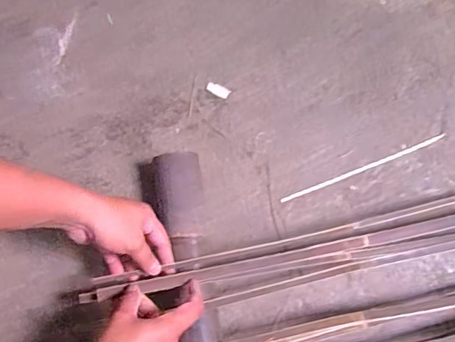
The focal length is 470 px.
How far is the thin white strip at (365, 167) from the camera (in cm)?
68.4
